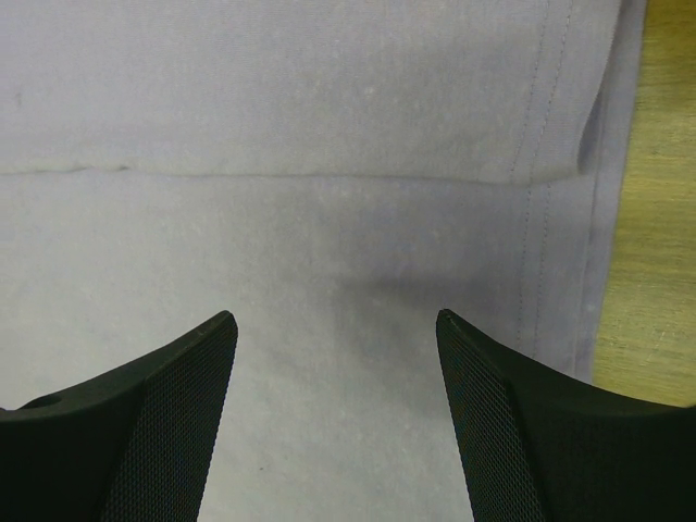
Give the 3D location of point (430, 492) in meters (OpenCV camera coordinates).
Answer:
(0.036, 0.105, 0.195)

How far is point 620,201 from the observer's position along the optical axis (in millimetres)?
135

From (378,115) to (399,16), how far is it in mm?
33

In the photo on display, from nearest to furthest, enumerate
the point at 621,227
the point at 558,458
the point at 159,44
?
the point at 558,458
the point at 621,227
the point at 159,44

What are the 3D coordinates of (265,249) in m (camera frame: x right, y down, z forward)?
(-0.038, -0.006, 0.193)

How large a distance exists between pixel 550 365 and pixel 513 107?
94 millimetres

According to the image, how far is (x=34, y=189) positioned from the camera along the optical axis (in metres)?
0.242

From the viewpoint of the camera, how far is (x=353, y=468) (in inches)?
8.20

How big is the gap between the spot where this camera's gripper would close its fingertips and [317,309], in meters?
0.043

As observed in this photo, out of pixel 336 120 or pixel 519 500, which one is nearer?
pixel 519 500

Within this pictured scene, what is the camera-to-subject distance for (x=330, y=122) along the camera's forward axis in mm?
164

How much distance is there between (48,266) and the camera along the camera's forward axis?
0.256 metres

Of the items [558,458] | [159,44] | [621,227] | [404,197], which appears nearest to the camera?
[558,458]

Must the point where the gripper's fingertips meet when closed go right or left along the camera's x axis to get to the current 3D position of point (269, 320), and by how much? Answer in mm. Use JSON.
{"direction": "left", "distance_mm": 33}

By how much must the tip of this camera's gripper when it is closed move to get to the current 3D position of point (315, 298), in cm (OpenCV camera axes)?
(-0.9, -0.4, 4.0)

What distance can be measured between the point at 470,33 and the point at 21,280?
29.6 cm

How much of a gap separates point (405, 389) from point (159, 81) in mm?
174

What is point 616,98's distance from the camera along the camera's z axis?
0.128 m

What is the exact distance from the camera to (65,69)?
0.678 feet

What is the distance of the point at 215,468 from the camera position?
0.814ft

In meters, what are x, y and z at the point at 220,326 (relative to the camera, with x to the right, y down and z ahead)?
(-0.041, 0.020, 0.133)

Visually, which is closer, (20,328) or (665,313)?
(665,313)

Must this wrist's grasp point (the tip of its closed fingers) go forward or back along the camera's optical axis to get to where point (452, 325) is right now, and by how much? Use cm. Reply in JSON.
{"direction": "back", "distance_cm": 1.9}

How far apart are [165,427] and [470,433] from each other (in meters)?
0.075

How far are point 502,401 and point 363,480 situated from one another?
14.7 centimetres

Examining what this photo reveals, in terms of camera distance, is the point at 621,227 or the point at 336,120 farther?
the point at 336,120

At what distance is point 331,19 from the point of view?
154 millimetres
